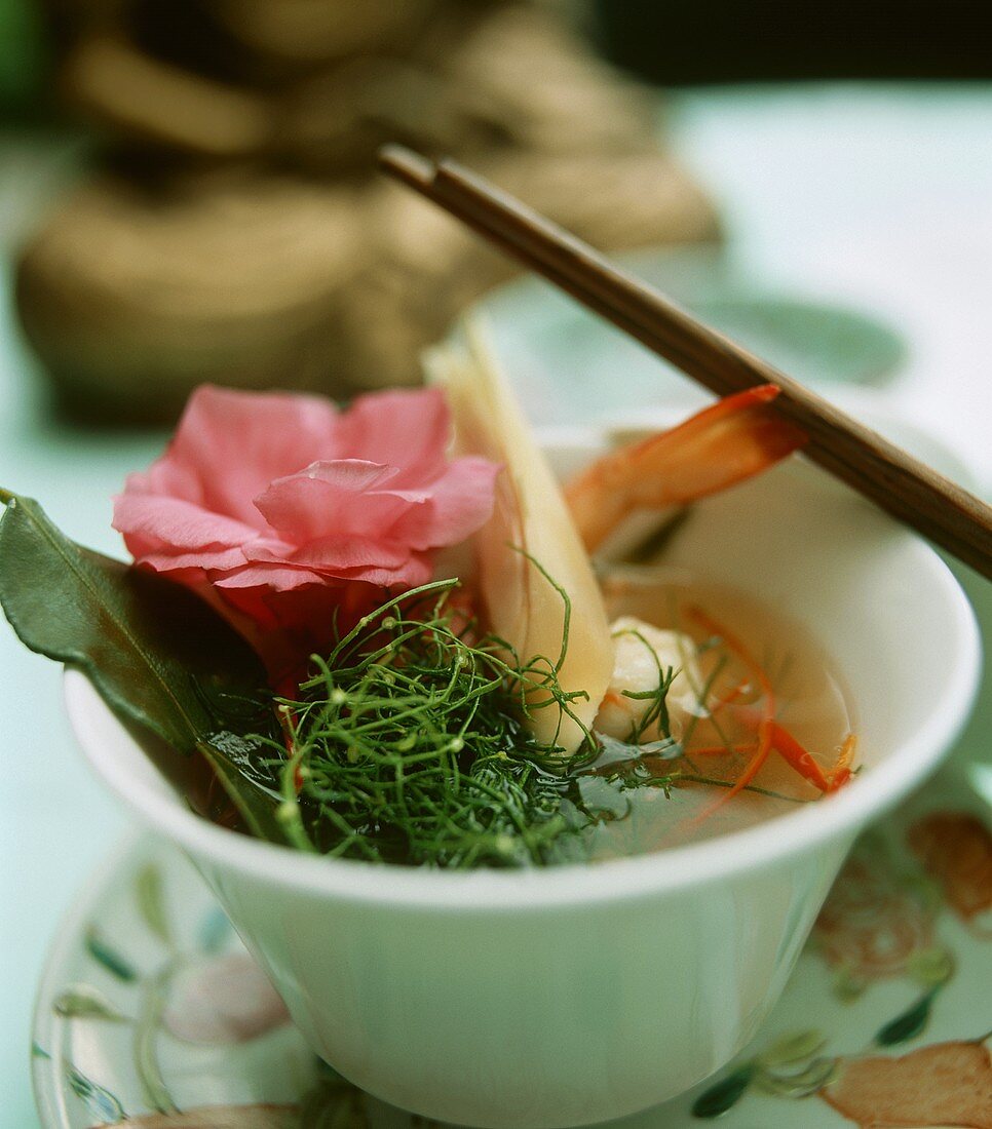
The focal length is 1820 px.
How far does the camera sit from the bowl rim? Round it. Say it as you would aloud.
twenty-one centimetres
